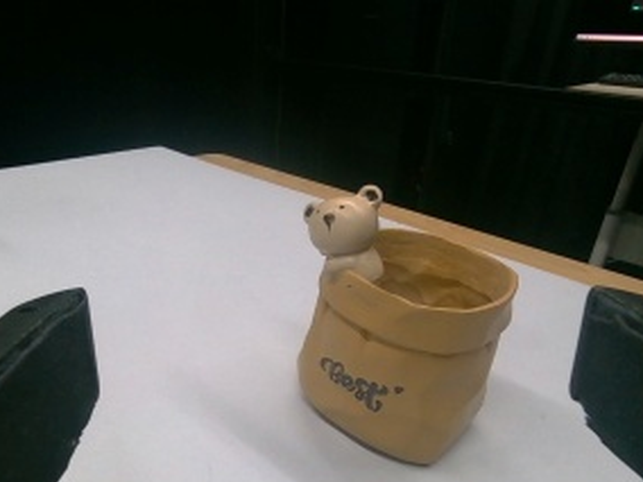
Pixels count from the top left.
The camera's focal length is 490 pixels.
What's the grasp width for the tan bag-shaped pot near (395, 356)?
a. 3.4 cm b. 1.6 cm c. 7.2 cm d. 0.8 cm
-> c
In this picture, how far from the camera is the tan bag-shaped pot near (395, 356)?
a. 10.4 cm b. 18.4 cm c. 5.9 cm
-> b
